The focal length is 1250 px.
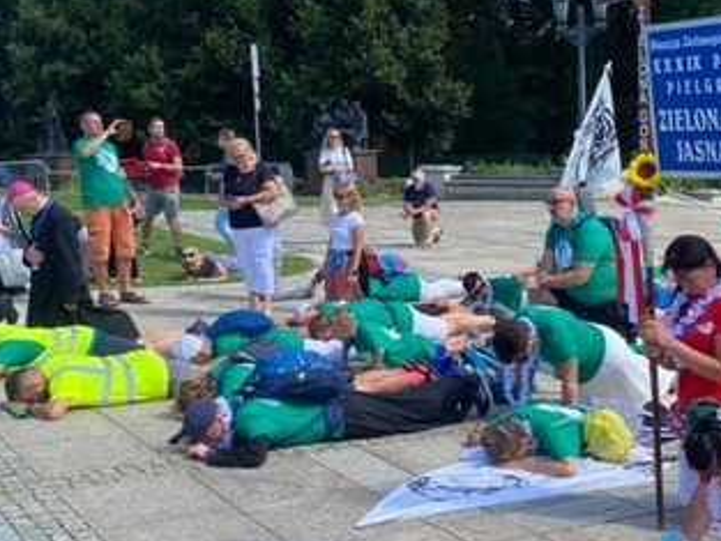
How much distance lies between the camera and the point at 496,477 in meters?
6.87

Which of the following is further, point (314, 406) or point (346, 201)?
point (346, 201)

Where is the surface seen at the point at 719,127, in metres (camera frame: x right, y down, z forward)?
(1.51, -0.60, 5.18)

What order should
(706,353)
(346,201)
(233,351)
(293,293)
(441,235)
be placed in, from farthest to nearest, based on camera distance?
(441,235) → (293,293) → (346,201) → (233,351) → (706,353)

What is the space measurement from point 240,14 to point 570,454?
3181 centimetres

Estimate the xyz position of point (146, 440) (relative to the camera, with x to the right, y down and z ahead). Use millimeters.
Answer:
(-1382, 1102, 8218)

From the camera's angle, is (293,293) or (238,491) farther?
(293,293)

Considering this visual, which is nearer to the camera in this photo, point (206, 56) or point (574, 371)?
point (574, 371)

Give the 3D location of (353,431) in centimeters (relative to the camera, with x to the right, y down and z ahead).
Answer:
(-4, 103, 803)

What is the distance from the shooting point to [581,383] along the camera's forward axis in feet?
27.2

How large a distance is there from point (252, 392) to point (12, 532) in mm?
2013

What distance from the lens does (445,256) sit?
18.3 meters

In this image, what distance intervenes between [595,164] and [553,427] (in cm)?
322

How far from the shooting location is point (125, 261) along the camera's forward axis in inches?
553

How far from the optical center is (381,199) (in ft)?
104

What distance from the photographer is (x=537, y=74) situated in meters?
41.6

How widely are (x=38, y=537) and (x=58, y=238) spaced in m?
5.10

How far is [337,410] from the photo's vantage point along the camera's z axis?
7989 mm

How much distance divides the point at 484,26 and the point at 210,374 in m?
35.7

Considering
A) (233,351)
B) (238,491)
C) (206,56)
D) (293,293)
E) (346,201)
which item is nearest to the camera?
(238,491)

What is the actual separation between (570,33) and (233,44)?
40.2ft

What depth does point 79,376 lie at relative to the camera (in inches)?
357

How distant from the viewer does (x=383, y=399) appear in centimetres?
821
